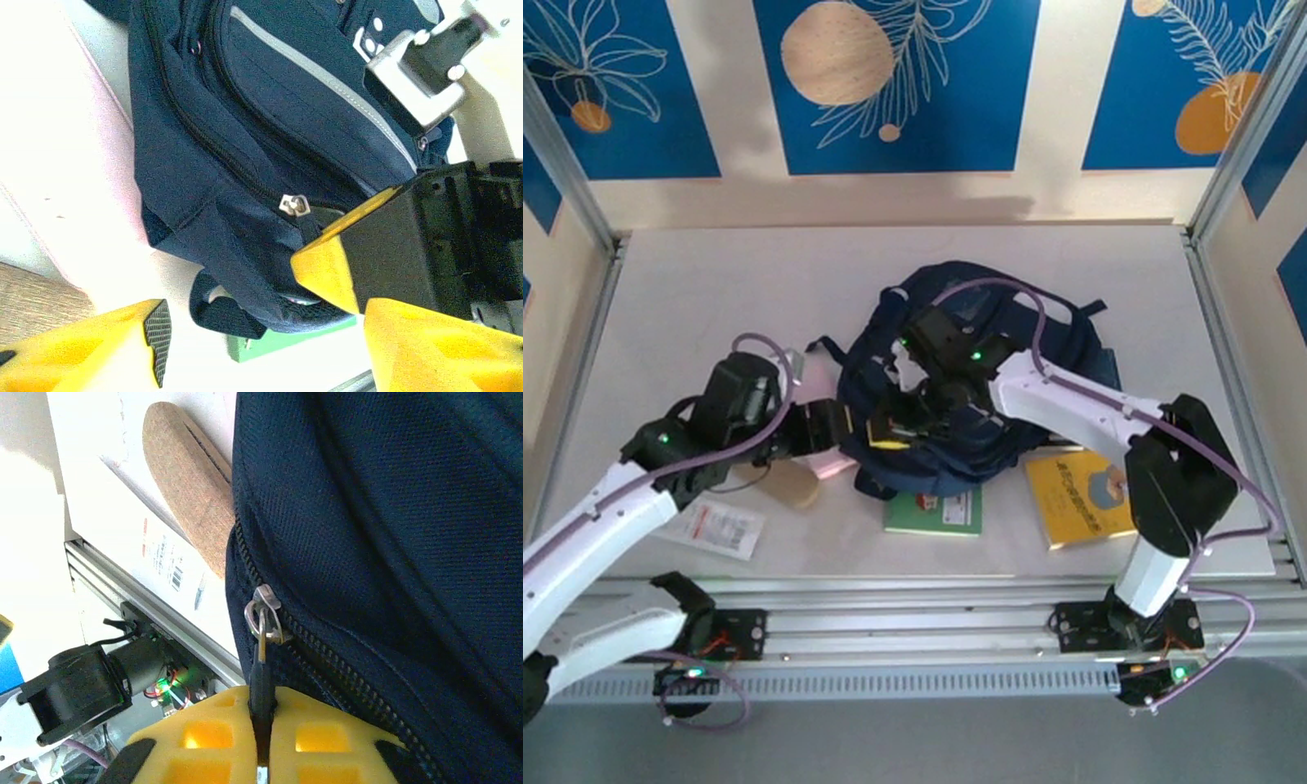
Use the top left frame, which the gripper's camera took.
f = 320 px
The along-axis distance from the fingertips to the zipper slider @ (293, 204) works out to 0.090 m.
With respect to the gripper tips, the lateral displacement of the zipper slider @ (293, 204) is 0.015 m right.
